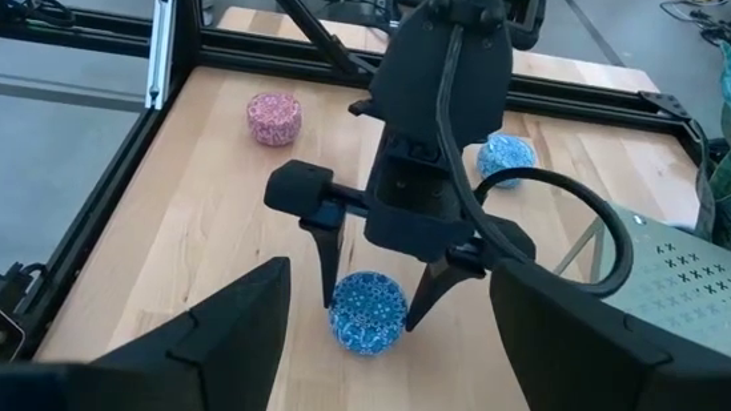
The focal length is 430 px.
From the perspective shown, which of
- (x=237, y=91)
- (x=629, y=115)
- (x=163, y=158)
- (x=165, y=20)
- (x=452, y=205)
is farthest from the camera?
(x=629, y=115)

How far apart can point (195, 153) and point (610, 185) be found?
1.657 feet

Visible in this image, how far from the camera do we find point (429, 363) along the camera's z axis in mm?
356

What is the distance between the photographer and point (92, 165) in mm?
1481

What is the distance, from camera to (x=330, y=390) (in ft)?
1.08

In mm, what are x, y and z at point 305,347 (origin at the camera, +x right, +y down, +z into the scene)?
(-48, 115, 348)

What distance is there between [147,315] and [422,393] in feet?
0.75

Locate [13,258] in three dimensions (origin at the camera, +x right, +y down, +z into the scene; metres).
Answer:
(-1.005, 0.153, 1.202)

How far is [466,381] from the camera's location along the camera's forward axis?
351mm

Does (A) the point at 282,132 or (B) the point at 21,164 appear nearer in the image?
(A) the point at 282,132

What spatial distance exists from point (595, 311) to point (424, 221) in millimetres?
161

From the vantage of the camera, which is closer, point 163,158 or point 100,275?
point 100,275

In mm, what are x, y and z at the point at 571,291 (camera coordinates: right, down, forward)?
(40, 17, 85)

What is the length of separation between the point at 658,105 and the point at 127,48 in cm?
77.6

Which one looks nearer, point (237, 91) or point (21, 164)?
point (237, 91)

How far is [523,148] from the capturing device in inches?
19.93

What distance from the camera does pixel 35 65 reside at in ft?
5.94

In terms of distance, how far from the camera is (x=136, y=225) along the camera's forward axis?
400 millimetres

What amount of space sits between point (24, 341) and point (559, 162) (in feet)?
1.92

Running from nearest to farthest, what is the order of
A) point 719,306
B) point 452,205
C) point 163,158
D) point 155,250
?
point 452,205 < point 719,306 < point 155,250 < point 163,158

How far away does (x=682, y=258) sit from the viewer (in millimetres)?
289

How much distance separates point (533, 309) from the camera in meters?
0.09

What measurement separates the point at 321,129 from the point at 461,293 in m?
0.26
